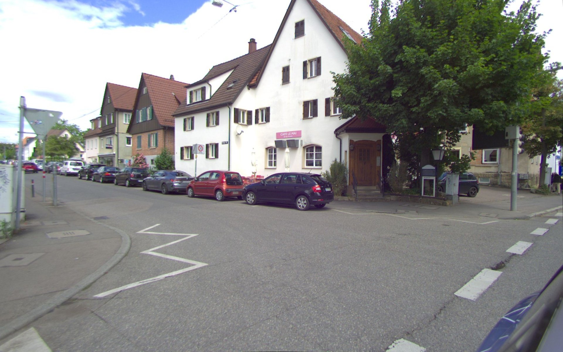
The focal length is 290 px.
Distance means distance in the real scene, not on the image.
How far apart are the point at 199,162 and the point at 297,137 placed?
9.07 m

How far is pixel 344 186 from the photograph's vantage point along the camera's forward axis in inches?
602

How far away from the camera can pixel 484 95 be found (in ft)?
32.7

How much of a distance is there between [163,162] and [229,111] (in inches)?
402

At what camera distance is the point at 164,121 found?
28.5 m

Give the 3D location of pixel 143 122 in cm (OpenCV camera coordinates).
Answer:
(-1445, -522, 3135)

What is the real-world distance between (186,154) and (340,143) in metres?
14.5

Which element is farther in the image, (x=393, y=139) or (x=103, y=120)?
(x=103, y=120)

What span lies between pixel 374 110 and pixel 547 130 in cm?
1767

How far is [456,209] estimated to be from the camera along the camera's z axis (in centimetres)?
1175

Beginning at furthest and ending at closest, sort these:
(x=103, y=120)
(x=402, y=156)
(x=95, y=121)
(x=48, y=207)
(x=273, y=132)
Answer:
(x=95, y=121) → (x=103, y=120) → (x=273, y=132) → (x=402, y=156) → (x=48, y=207)

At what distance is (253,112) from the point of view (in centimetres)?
2188

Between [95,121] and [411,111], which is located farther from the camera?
[95,121]

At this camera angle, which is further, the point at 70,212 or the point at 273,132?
the point at 273,132

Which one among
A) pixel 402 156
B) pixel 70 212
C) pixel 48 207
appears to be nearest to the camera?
pixel 70 212

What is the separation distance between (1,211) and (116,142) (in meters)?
35.7

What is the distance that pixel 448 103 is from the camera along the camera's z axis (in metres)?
9.82

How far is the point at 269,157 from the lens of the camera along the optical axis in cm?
2133

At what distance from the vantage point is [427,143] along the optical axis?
13.0 meters

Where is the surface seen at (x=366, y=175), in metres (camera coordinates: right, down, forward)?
(4.79, 0.17, 15.73)

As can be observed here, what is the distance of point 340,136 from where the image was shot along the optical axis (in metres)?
16.8

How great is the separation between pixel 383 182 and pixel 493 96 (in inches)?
263

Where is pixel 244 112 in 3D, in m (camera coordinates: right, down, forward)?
(-2.46, -4.35, 21.89)
